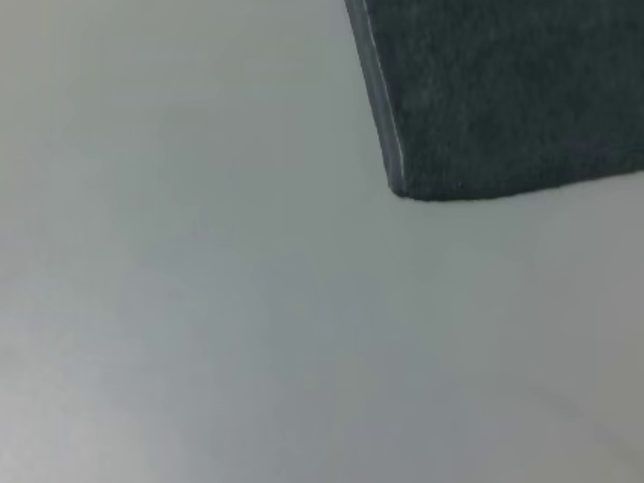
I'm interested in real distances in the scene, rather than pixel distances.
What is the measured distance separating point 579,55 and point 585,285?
100 mm

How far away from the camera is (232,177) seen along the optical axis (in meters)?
0.370

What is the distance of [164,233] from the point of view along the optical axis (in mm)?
361

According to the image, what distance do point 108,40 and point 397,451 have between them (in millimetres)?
212

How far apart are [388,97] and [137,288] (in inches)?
5.07

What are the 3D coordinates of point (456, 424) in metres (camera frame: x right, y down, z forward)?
(0.047, 0.064, 0.329)

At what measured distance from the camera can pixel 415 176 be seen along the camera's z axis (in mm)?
366

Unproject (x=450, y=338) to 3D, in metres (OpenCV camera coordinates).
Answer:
(0.047, 0.035, 0.342)

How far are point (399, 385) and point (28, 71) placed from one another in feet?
0.676

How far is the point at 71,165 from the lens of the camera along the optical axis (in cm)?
37.4

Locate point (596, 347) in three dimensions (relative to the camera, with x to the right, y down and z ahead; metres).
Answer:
(0.099, 0.038, 0.338)

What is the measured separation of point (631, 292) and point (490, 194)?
0.064 meters

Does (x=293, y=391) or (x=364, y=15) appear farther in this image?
(x=364, y=15)

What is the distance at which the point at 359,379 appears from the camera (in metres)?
0.337

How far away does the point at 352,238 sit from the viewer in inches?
14.11

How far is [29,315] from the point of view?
0.350 meters

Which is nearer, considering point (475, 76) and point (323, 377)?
point (323, 377)

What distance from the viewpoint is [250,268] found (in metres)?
0.354

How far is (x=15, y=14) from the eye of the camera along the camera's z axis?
40.4 centimetres

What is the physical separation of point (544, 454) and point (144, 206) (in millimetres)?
176
